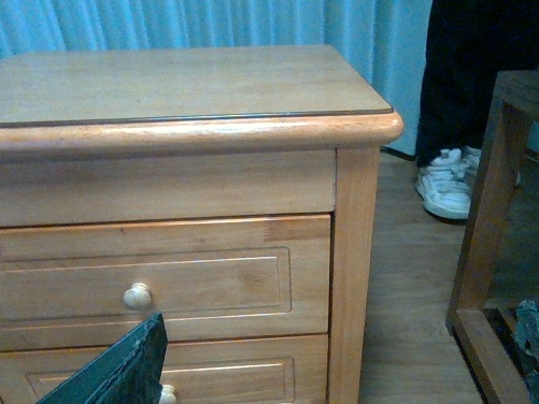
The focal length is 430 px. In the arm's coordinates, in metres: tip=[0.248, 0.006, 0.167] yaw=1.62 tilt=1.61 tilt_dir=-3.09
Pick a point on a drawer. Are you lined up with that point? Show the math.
Drawer: pixel (212, 283)
Where the gripper would land, going straight down: below the picture
Error right in the picture ≈ -0.098 m
Error up in the picture ≈ 0.262 m
Picture right, in the arm's axes = (cos(yaw), sin(yaw)) = (cos(1.62), sin(1.62)) = (-0.049, 0.999)
Picture up, in the arm's axes = (-sin(yaw), cos(yaw)) = (-0.999, -0.049)
Move = error right × picture right + error up × picture up = -0.098 × (-0.049, 0.999) + 0.262 × (-0.999, -0.049) = (-0.257, -0.111) m
New position = tip + move = (0.248, 0.006) + (-0.257, -0.111) = (-0.009, -0.105) m
Distance to move = √((-0.257)² + (-0.111)²) = 0.280 m
Lined up (within 0.02 m)? 0.280 ≥ 0.02, so no
